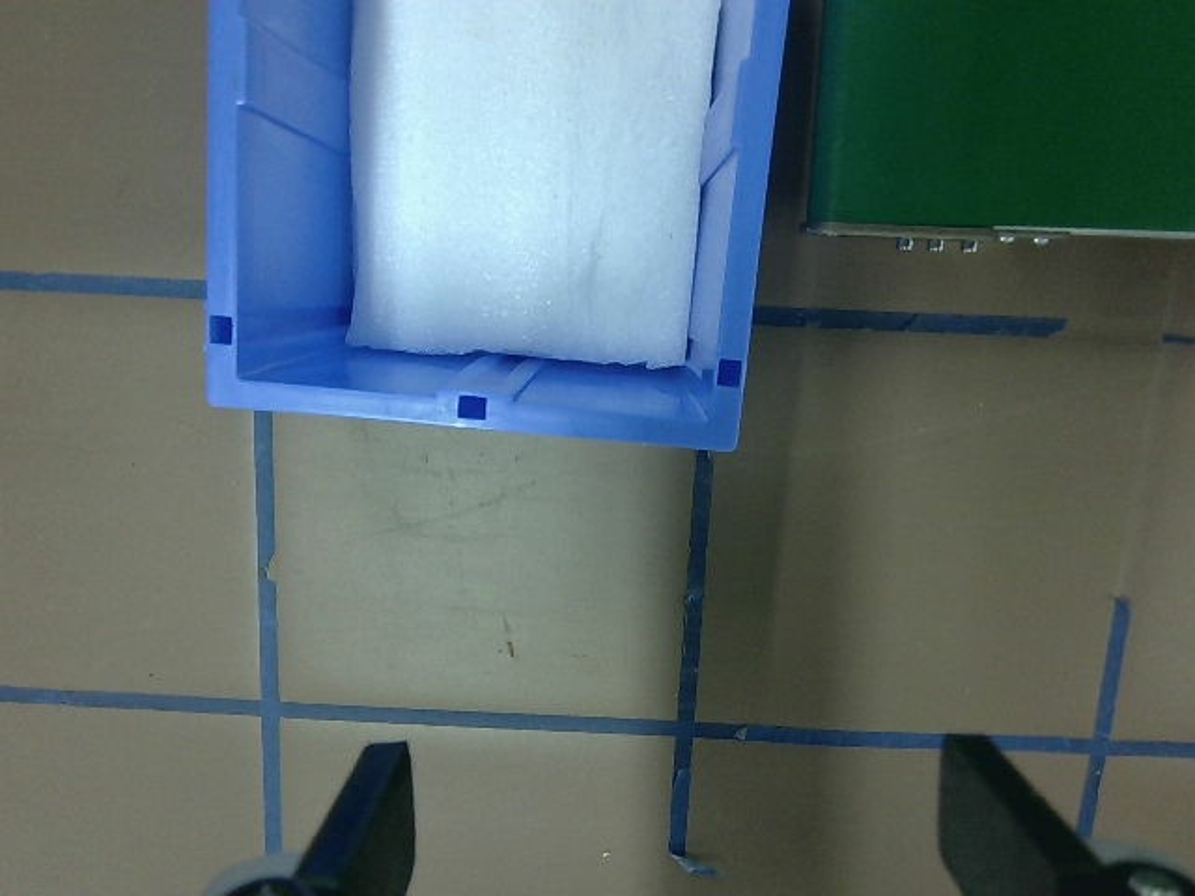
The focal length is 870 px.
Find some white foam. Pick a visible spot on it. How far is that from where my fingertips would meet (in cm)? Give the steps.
Where the fingertips would meet: at (669, 761), depth ≈ 16.0 cm
White foam: at (529, 129), depth ≈ 40.3 cm
Forward = object depth - fingertip depth = 40.3 - 16.0 = 24.3 cm
Right of the fingertips ≈ -4.7 cm
Down from the fingertips ≈ -20.7 cm
Total distance = √(forward² + right² + down²) = √(24.3² + (-4.7)² + (-20.7)²) = 32.3 cm
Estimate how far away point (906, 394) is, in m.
0.459
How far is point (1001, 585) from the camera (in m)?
0.479
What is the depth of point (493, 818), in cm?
50.8
